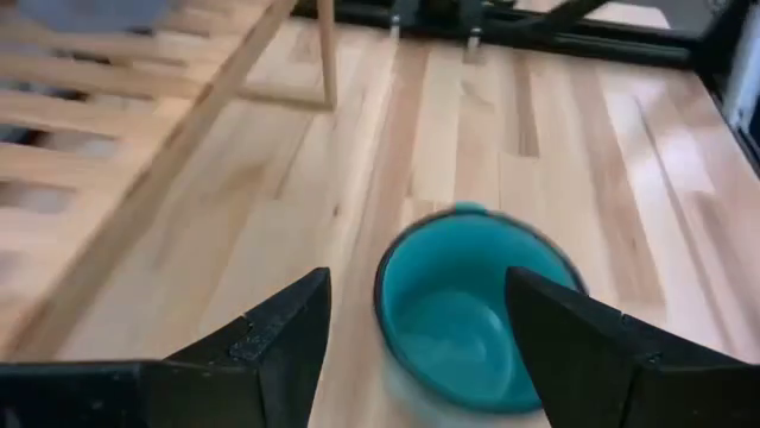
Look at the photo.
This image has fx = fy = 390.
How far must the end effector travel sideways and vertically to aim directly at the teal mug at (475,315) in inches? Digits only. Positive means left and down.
-2.3, 4.3
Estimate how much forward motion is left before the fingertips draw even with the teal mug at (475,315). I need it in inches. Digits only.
5.8
